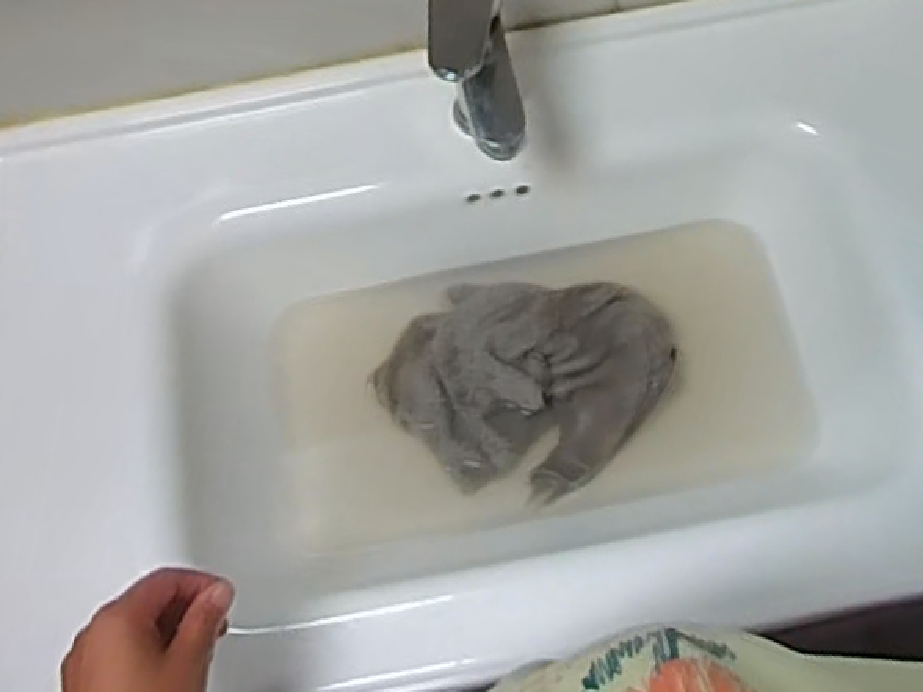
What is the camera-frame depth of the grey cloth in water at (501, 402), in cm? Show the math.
Opposite edges: (370, 377), (672, 377)
Real span parallel to the image plane ≈ 22.8 cm
Apparent span = 672 − 370 = 302 px
Focal length ≈ 970 px
Distance = focal length × real span / apparent span = 970 × 22.8 / 302 = 73.2 cm
